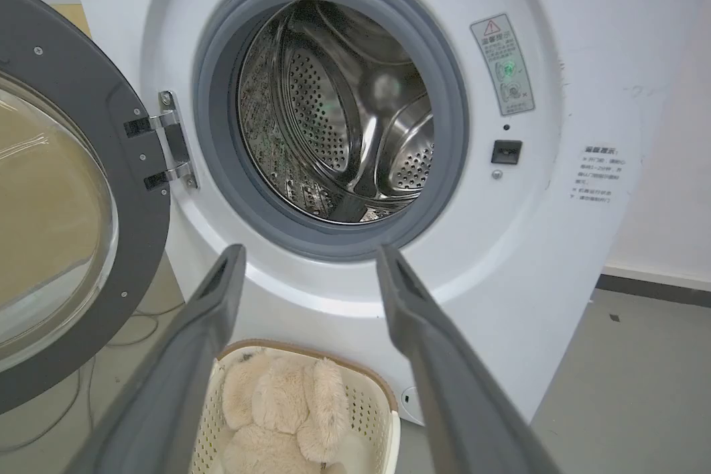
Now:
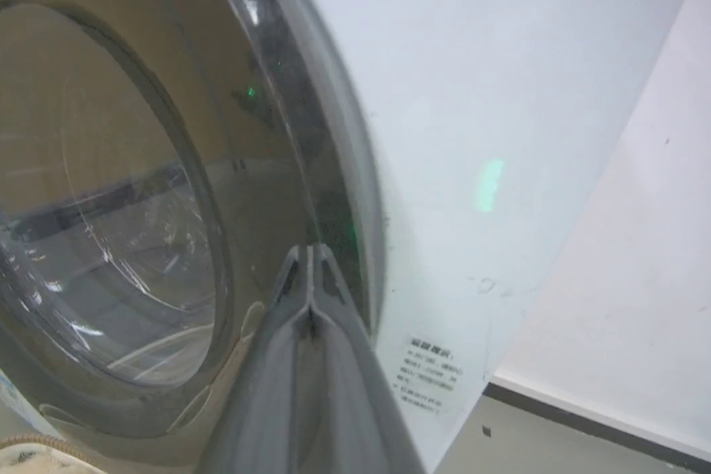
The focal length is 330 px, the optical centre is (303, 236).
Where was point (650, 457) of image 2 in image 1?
out of view
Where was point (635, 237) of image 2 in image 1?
out of view
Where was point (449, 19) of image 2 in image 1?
out of view
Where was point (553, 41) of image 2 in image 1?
out of view
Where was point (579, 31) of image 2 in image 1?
out of view
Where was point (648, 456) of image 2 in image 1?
out of view
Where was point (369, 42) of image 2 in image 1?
out of view
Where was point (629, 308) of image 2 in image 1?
out of view
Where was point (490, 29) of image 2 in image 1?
out of view
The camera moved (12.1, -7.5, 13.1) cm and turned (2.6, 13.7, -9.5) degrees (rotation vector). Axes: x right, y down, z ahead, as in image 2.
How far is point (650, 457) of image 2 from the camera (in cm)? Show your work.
Same point in image 1: out of view, so can't triangulate
Depth by eye ≈ 65.6 cm
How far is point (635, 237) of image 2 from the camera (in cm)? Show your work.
Same point in image 1: out of view, so can't triangulate
Depth by eye ≈ 53.9 cm
